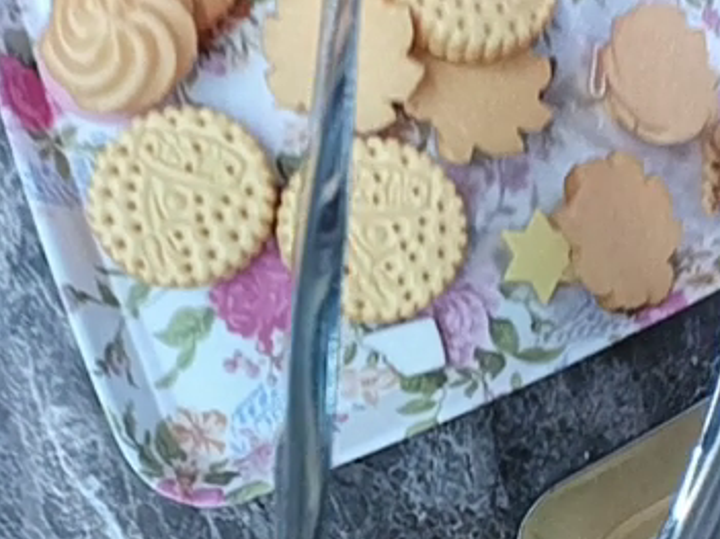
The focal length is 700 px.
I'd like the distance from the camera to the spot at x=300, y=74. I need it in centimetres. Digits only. 17.5
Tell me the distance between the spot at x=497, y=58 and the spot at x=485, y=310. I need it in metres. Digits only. 0.067
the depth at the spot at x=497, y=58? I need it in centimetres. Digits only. 17.4
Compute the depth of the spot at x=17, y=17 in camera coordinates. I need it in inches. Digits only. 7.0
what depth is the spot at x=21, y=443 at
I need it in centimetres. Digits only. 17.1
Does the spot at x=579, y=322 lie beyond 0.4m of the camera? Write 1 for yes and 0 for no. 0
